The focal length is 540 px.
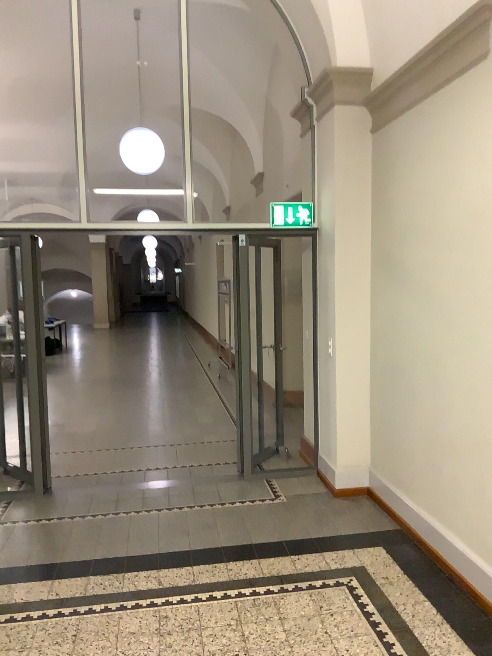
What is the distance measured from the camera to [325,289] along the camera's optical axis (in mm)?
4250

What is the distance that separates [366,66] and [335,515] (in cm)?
328

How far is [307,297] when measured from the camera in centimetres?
465

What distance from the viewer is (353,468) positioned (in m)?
4.32

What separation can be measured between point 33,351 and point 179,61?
2726mm

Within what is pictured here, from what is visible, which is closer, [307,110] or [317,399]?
[317,399]

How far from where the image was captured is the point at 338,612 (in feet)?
9.20

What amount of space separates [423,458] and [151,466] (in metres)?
2.52

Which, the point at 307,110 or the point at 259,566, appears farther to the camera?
the point at 307,110

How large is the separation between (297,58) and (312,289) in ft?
6.50

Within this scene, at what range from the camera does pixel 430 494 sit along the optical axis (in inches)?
132

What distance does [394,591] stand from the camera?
2.96m

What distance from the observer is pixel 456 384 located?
3.06 metres

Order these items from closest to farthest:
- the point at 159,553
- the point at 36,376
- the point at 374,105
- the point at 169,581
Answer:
1. the point at 169,581
2. the point at 159,553
3. the point at 374,105
4. the point at 36,376

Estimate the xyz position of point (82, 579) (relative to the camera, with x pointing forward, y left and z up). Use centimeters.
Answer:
(313, 94, -149)

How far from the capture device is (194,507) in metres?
4.11

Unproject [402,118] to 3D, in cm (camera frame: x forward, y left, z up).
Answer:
(359, -104, 134)

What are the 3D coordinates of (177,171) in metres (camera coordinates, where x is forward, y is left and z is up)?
(4.49, 0.56, 1.23)

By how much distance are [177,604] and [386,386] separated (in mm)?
2071

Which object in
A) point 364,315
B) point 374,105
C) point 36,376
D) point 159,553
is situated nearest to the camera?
point 159,553

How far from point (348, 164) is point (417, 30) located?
1032 millimetres

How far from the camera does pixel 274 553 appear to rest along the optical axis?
11.1ft
